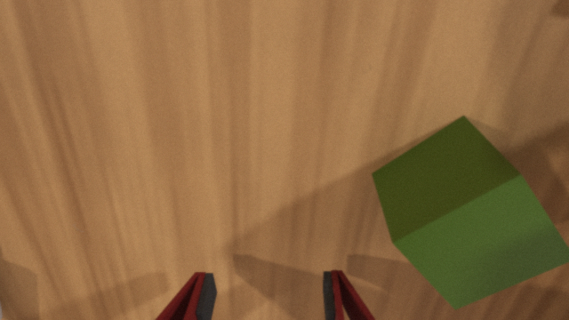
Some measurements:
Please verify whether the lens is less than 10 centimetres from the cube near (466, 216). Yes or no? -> yes
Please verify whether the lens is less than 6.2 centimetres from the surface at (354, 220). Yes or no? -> no
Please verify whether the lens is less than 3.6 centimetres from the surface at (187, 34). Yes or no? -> no
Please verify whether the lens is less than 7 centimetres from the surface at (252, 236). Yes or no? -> no
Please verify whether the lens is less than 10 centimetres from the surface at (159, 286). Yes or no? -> no
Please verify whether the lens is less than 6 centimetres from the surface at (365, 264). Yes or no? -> no
